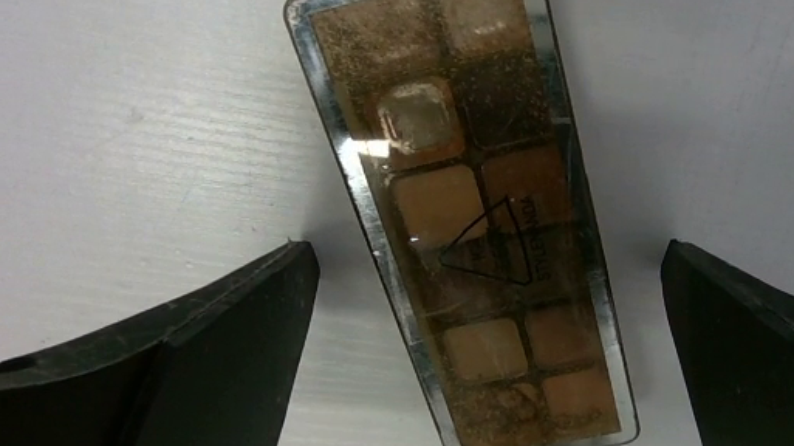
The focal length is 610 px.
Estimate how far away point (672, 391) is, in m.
0.168
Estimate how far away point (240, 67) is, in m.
0.134
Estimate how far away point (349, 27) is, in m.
0.122
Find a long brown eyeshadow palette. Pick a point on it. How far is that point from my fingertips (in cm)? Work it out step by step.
Where the fingertips would meet: at (485, 250), depth ≈ 14.9 cm
Long brown eyeshadow palette: at (431, 59), depth ≈ 12.6 cm
Forward = object depth - fingertip depth = 12.6 - 14.9 = -2.3 cm
Right of the fingertips ≈ -1.1 cm
Down from the fingertips ≈ -4.2 cm
Distance = √(forward² + right² + down²) = √((-2.3)² + (-1.1)² + (-4.2)²) = 4.9 cm
